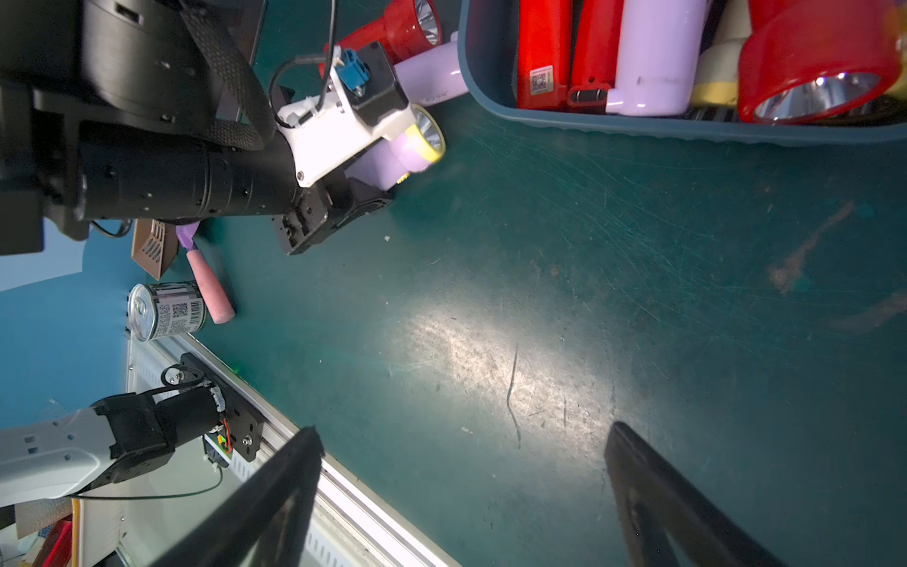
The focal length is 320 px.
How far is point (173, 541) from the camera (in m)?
0.587
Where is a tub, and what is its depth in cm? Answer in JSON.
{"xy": [687, 128], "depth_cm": 15.6}
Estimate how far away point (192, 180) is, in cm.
17.4
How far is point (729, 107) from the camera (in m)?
0.163
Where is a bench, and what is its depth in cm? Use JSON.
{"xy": [540, 274], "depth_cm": 26.0}
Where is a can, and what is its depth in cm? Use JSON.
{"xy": [166, 310], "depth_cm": 43.9}
